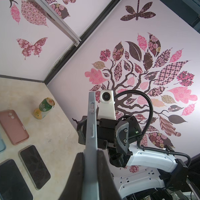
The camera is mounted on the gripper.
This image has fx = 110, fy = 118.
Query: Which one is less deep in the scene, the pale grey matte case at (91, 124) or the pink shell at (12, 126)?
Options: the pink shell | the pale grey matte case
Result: the pale grey matte case
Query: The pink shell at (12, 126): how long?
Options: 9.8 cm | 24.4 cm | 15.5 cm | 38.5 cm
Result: 15.5 cm
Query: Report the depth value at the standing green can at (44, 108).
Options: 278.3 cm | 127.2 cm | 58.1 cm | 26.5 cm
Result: 58.1 cm
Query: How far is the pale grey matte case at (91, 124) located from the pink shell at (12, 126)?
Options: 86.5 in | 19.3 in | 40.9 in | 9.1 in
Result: 19.3 in
